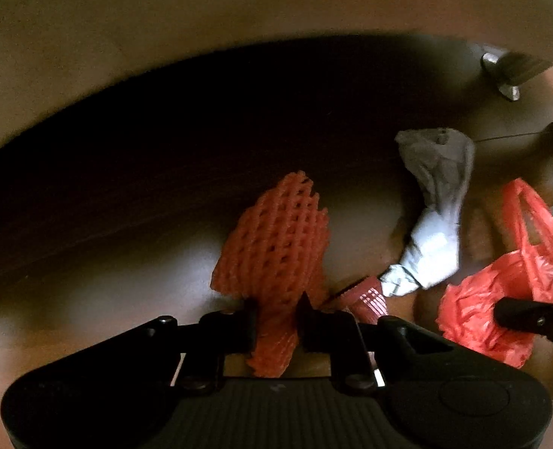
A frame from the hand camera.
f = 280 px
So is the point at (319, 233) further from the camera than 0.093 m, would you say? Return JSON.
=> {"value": true}
